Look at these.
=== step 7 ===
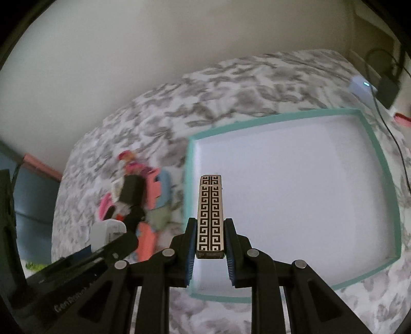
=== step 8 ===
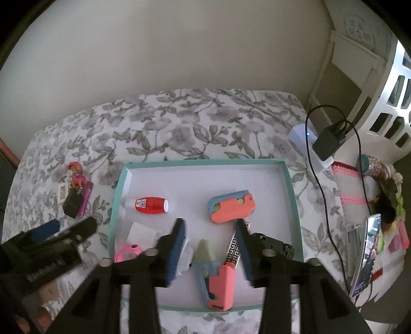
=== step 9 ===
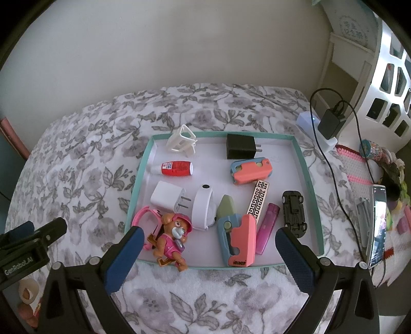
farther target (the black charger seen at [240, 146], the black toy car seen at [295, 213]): black charger
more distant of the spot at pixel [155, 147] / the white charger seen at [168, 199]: spot at pixel [155, 147]
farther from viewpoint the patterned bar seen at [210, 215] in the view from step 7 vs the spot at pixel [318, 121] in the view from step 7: spot at pixel [318, 121] in the view from step 7
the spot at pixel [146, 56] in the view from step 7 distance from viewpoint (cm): 35.1
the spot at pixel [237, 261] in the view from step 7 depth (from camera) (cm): 7.2
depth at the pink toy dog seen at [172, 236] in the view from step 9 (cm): 19.1
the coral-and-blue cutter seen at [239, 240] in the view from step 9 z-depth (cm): 19.0
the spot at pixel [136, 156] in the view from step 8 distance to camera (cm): 30.2
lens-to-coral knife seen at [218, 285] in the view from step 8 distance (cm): 17.0
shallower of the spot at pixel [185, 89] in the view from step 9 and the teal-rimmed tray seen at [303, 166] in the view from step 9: teal-rimmed tray seen at [303, 166] in the view from step 9
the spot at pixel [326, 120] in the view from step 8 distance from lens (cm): 35.3
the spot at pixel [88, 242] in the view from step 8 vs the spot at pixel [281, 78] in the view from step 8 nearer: spot at pixel [88, 242] in the view from step 8
